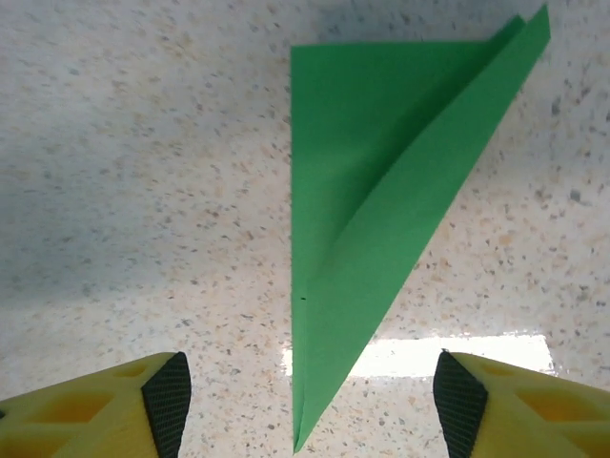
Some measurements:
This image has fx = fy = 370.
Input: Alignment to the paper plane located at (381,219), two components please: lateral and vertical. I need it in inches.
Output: I'd say 1.2 in right and 0.3 in up.
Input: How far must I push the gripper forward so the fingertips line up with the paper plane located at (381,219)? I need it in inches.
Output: Something like 2.9 in.
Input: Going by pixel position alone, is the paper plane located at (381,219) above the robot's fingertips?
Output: Yes.
